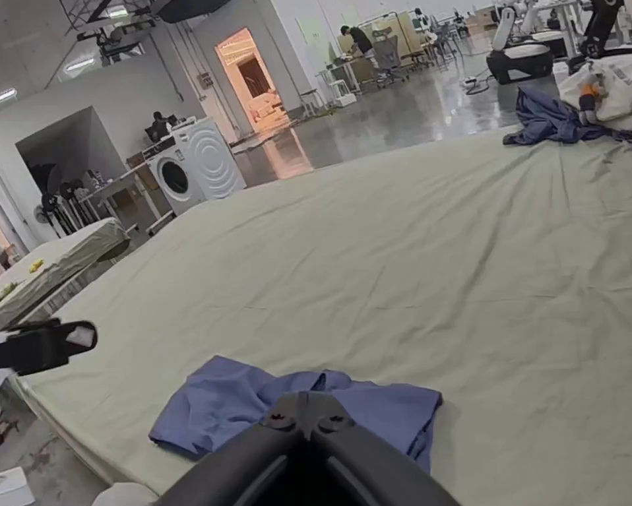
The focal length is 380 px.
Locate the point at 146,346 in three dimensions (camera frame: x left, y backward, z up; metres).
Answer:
(0.355, -0.721, -0.197)

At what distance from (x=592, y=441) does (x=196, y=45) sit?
8.795 m

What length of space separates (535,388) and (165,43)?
867.2cm

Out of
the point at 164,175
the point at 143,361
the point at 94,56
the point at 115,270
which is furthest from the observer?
the point at 94,56

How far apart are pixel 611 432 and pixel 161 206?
4686 millimetres

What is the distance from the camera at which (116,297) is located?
3.495ft

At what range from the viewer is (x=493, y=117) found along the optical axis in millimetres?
2726

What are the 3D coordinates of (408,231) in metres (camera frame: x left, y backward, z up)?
(-0.176, -0.699, 0.040)

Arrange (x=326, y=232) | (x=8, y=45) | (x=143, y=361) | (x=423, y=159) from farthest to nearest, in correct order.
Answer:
(x=8, y=45) > (x=423, y=159) > (x=326, y=232) > (x=143, y=361)

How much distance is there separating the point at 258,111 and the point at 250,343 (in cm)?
753.0

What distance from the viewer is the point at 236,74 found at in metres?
7.162

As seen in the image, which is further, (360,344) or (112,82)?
(112,82)

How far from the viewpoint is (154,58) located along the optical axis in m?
7.131

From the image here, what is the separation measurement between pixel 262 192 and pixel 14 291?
1552 mm

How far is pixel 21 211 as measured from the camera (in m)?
5.731

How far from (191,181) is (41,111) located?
17.462ft

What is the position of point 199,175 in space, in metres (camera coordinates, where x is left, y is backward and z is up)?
(1.078, -3.320, 0.713)

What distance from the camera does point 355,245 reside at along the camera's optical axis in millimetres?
739

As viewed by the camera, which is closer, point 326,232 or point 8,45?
point 326,232

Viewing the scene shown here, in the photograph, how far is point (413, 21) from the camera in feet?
20.086

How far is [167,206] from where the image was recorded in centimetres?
426.5

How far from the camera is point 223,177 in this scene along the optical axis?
355.5cm

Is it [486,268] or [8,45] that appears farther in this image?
[8,45]
